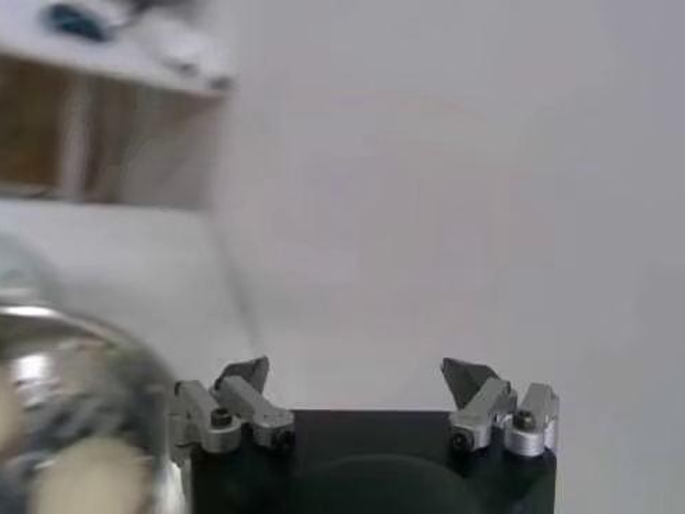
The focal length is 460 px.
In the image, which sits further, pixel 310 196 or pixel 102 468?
pixel 310 196

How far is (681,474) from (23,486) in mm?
445

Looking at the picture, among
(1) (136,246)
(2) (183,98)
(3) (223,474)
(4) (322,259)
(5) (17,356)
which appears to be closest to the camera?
(3) (223,474)

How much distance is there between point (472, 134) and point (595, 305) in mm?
172

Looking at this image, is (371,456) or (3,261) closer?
(371,456)

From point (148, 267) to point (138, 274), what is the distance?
0.073 ft

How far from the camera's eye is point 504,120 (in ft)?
1.211

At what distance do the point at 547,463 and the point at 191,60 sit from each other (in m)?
0.847

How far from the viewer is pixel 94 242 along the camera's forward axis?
2.310 ft

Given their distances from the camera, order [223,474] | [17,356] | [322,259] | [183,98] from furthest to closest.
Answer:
1. [183,98]
2. [322,259]
3. [17,356]
4. [223,474]

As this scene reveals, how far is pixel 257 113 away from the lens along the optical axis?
28.65 inches

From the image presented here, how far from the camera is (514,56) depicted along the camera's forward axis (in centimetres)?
36.6

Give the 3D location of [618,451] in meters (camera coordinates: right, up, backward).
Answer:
(0.174, -0.123, -0.288)

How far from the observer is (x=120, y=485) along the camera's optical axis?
0.322 meters

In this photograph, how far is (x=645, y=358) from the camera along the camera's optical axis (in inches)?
11.08

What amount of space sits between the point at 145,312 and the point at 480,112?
1.724ft

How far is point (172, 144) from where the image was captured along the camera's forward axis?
102.6 centimetres

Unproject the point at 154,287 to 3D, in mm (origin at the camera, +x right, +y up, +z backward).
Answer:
(-289, -46, -694)

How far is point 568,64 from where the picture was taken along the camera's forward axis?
33.1cm

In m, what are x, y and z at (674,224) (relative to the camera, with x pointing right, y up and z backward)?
(0.200, 0.020, -0.276)

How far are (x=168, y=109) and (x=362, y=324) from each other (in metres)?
0.809

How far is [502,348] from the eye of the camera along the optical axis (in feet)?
1.173

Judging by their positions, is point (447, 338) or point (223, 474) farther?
point (447, 338)
